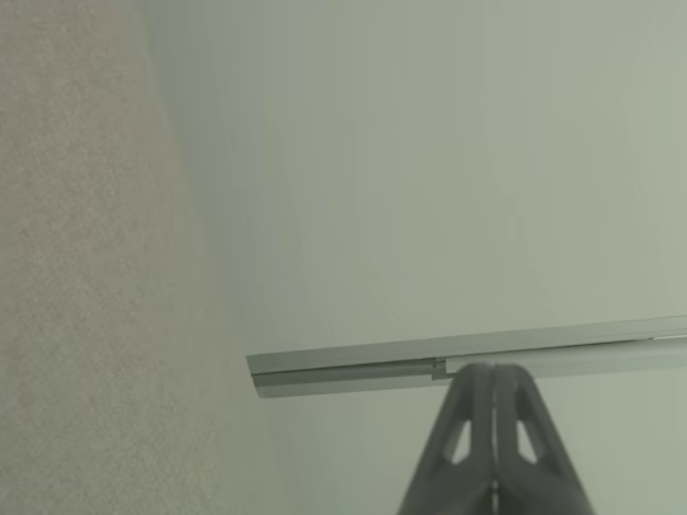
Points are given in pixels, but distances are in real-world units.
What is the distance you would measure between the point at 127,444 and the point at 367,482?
23.22 inches

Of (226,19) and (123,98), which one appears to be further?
(226,19)

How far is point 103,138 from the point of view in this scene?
0.33 metres

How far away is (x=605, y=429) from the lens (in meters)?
0.75

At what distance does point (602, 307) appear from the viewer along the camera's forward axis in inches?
26.64

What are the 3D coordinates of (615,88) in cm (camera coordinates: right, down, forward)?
(25.6, -16.5, 57.1)

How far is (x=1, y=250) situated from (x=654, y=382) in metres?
0.69

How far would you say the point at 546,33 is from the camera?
1.874ft

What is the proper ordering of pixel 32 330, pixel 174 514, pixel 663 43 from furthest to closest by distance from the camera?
pixel 663 43 → pixel 174 514 → pixel 32 330

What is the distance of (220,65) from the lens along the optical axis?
648 millimetres

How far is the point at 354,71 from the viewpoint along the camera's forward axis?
2.052 feet

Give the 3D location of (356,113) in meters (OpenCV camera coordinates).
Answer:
(0.014, -0.141, 0.641)

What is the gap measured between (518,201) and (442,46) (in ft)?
0.56

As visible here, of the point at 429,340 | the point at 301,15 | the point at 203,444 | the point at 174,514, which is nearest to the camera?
the point at 174,514

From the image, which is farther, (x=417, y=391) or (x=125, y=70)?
(x=417, y=391)

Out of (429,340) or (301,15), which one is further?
(429,340)

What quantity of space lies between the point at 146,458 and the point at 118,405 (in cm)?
3.2

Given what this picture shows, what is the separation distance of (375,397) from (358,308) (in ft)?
0.44

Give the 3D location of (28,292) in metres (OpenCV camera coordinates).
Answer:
(-0.113, 0.014, 0.262)

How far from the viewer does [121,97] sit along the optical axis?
0.35m

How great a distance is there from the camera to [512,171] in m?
0.63

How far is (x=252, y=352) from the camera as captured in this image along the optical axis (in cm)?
76.9

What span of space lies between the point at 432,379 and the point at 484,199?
240 millimetres
